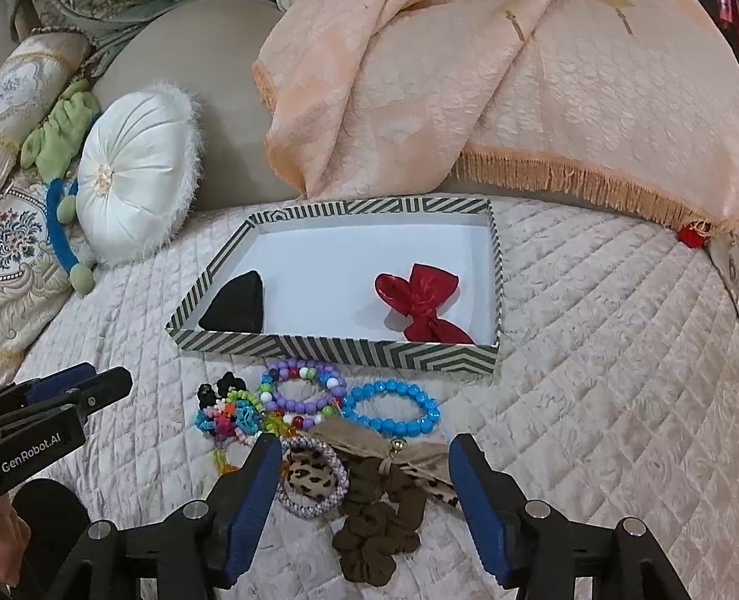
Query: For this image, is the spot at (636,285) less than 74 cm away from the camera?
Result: Yes
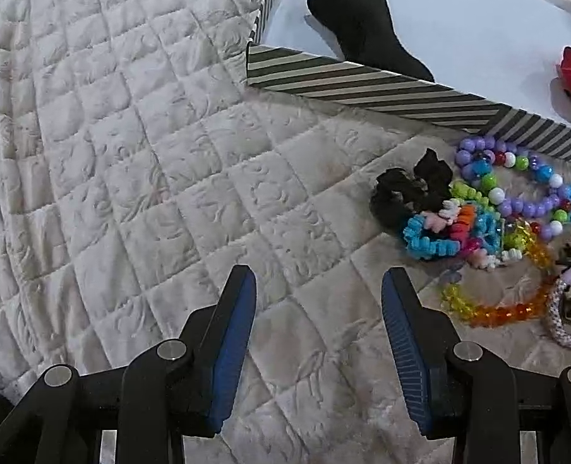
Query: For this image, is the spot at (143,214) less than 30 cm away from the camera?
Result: Yes
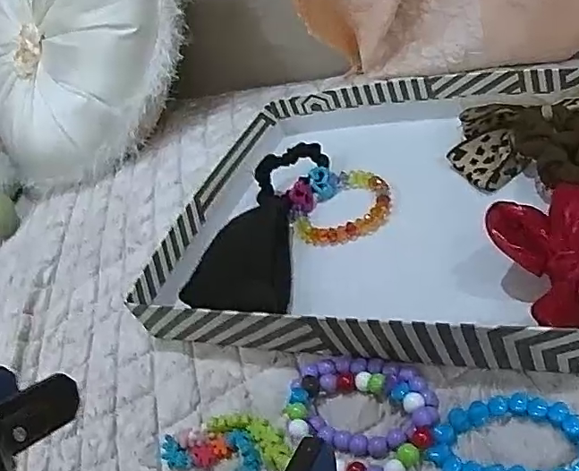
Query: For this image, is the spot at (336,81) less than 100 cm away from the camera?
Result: Yes
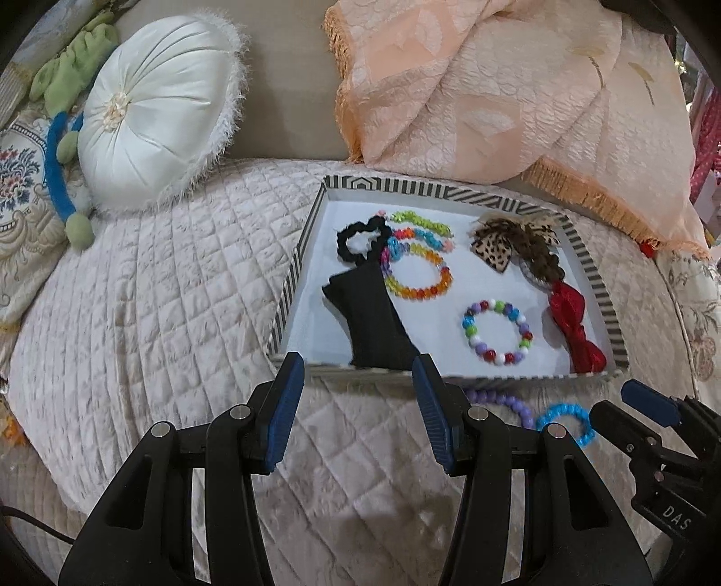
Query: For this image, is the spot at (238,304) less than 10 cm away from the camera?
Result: No
